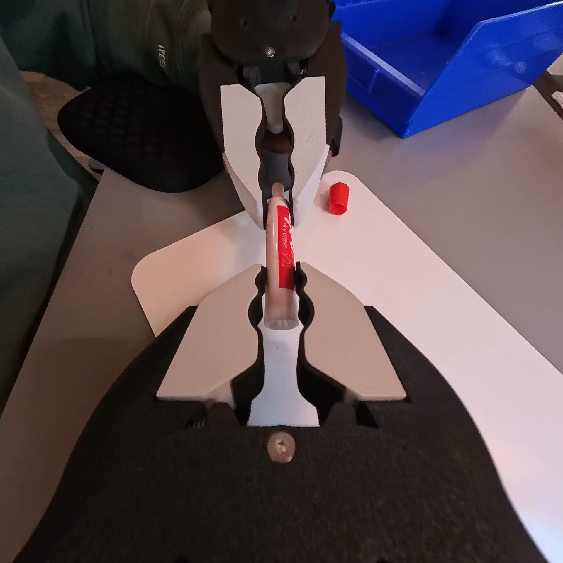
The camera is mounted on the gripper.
Prompt: Range to the spot at (78, 54)? (in millimetres) Number only.
Response: 250

Prompt: What's the camera's distance to the spot at (254, 181)? (in millimetres) Number only.
Response: 157

Prompt: Can you estimate how far the spot at (39, 504) is from the spot at (378, 373)? (in millimetres) Number only.
Response: 191

